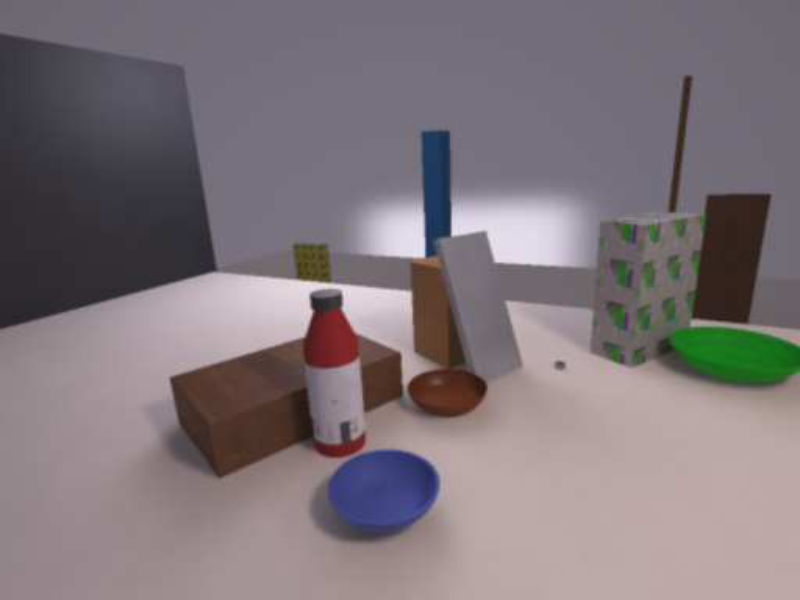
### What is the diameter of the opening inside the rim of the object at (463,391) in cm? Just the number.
9

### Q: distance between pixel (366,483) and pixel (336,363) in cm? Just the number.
11

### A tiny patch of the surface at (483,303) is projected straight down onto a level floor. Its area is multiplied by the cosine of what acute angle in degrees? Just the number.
69

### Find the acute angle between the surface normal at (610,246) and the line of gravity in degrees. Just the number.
90

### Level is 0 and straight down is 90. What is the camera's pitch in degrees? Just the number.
16

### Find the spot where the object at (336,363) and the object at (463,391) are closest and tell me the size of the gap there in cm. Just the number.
6

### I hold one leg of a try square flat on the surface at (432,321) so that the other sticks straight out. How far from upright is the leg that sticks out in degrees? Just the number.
90

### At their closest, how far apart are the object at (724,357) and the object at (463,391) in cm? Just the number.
25

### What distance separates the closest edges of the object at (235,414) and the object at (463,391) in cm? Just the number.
1

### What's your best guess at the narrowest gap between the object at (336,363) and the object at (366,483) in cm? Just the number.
4

